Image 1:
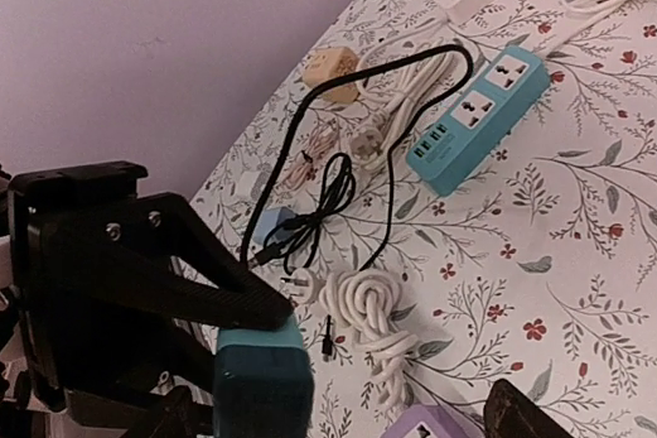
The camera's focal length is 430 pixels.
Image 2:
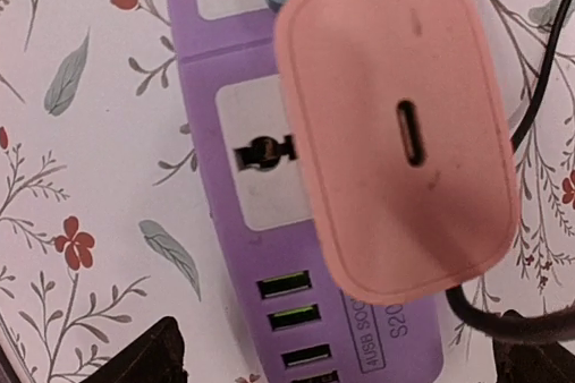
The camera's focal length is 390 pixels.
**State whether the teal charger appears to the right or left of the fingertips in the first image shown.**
right

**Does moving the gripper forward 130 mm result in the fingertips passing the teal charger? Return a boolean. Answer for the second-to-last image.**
false

